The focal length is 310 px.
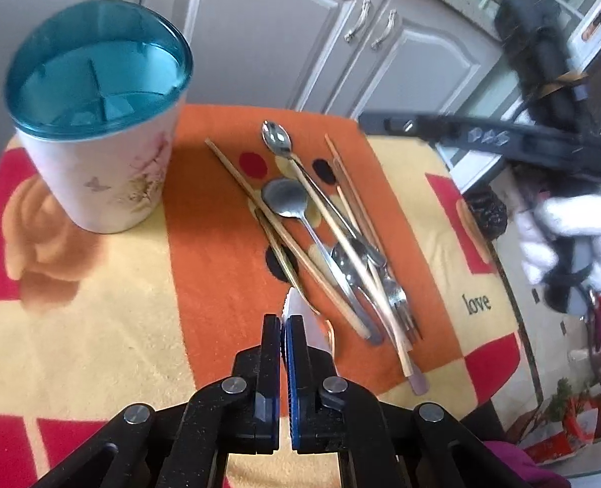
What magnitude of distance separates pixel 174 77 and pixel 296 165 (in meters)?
0.172

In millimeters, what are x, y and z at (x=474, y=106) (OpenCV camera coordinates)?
(579, -453, 833)

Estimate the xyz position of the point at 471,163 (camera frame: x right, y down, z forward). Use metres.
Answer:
(0.546, -0.255, 0.859)

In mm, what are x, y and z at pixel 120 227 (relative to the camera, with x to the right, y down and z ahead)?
(-138, -13, 210)

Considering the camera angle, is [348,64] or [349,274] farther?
[348,64]

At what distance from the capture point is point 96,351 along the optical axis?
0.548ft

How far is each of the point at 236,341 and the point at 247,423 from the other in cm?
14.7

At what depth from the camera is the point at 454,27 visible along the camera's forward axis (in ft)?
1.783

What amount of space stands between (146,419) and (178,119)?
169 millimetres

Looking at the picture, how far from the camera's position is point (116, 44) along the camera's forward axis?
164 mm

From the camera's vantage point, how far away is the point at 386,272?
0.282 metres

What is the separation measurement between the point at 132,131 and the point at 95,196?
5.9 centimetres

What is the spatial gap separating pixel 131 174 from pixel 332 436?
172 mm

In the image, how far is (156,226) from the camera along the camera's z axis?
0.230 m

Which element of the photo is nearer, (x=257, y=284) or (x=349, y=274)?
(x=257, y=284)

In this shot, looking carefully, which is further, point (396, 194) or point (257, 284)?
point (396, 194)

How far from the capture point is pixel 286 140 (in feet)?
1.061

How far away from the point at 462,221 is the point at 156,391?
0.416 meters

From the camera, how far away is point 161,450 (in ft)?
0.196

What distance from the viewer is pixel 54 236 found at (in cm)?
19.0

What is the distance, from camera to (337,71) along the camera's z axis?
0.627m

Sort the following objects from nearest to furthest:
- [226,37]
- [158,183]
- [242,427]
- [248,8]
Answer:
[242,427]
[158,183]
[248,8]
[226,37]

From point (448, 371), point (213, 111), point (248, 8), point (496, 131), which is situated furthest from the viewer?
point (248, 8)
